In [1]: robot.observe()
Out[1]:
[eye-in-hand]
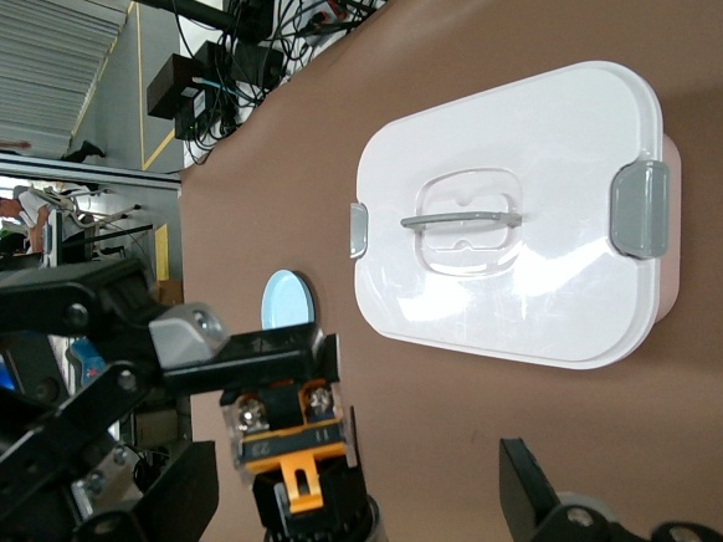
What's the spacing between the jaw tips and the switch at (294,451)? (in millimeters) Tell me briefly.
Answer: Something like 61 millimeters.
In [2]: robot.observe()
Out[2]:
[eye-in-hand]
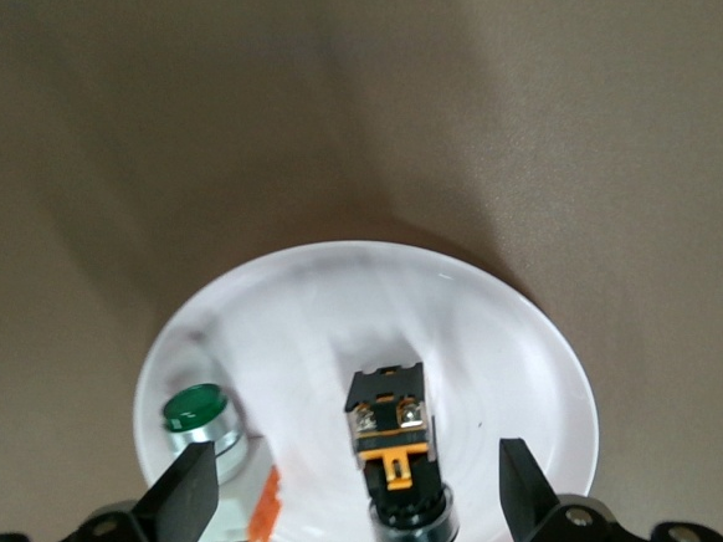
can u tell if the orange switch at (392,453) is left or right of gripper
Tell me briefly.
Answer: The orange switch at (392,453)? right.
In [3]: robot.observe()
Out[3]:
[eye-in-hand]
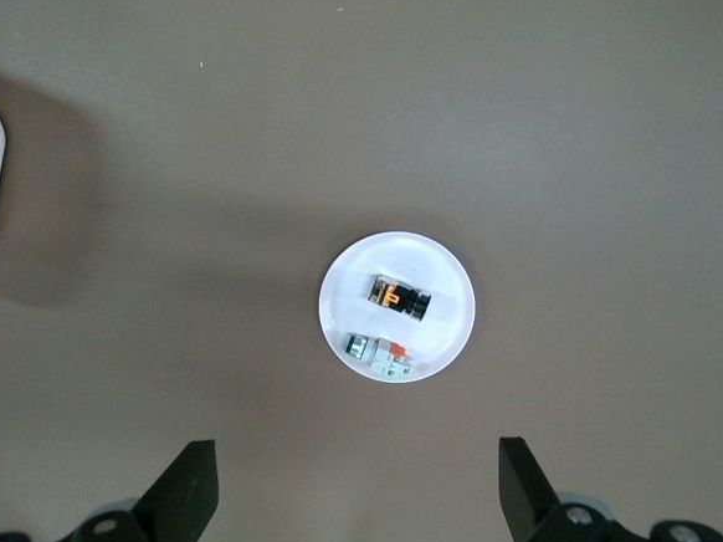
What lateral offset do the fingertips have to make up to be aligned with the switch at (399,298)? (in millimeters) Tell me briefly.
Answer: About 26 millimeters to the right.
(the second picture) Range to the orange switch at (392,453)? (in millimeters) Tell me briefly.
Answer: Depth: 171 millimeters.
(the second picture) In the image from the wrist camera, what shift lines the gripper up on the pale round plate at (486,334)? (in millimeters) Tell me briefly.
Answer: Just 49 millimeters to the right and 33 millimeters up.
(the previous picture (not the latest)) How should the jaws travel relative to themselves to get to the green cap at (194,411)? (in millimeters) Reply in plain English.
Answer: Approximately 63 millimeters to the left, 5 millimeters up and 20 millimeters forward.
